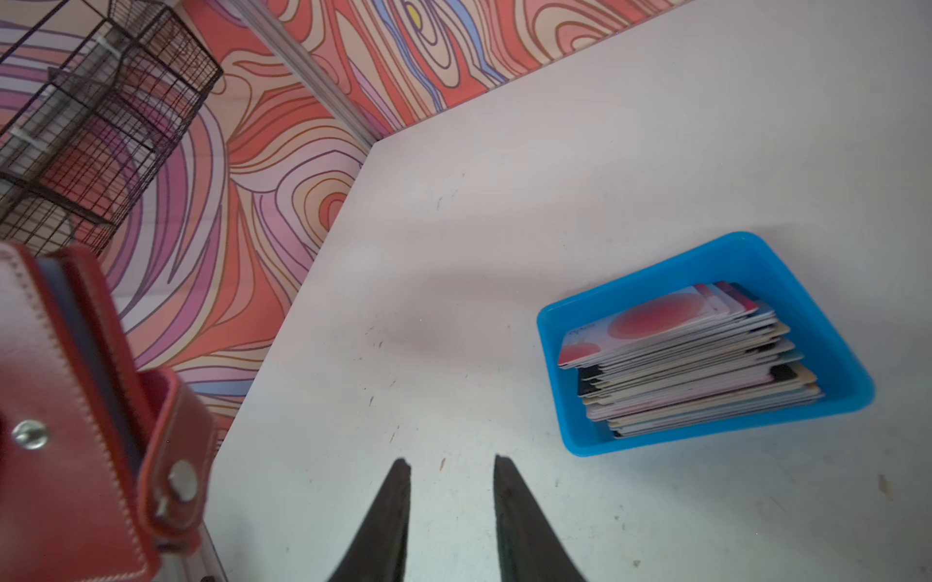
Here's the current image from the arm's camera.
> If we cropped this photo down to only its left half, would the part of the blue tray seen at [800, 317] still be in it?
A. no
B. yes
A
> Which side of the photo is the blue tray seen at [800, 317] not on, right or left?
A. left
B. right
A
